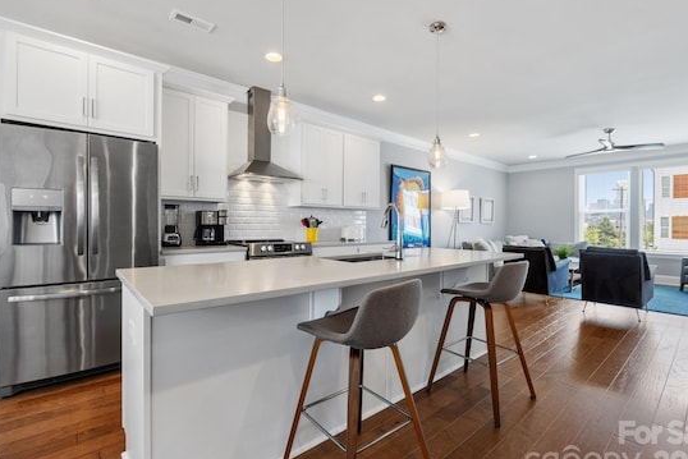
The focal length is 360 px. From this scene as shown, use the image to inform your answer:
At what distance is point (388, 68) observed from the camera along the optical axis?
10.8ft

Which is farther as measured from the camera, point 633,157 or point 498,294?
point 633,157

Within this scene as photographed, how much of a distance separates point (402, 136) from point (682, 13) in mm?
3690

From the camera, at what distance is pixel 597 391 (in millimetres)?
2434

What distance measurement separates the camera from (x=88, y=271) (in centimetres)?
255

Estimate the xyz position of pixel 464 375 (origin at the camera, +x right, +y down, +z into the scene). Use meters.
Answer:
(0.90, 1.08, 2.69)

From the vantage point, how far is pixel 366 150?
16.4 feet

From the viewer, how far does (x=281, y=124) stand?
2074 millimetres

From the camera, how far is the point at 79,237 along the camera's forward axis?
251 centimetres

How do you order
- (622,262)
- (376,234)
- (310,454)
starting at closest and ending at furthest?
(310,454) < (622,262) < (376,234)

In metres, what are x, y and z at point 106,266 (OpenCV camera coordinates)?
(-1.75, 0.27, 2.62)

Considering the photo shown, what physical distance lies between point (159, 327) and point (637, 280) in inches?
189

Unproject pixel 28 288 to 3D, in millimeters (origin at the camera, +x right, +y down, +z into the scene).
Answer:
(-2099, 389, 2369)

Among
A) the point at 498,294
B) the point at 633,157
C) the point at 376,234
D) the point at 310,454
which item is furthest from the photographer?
the point at 633,157

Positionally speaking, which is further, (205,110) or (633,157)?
(633,157)

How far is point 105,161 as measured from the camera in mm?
2603

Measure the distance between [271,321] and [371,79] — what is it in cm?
279

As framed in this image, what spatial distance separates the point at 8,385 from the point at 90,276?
31.0 inches

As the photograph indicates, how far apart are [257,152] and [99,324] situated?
2.08 meters

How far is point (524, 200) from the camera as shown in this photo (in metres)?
8.51

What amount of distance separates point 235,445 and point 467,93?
387 centimetres

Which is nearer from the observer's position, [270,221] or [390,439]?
[390,439]

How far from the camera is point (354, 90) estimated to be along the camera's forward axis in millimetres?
3836
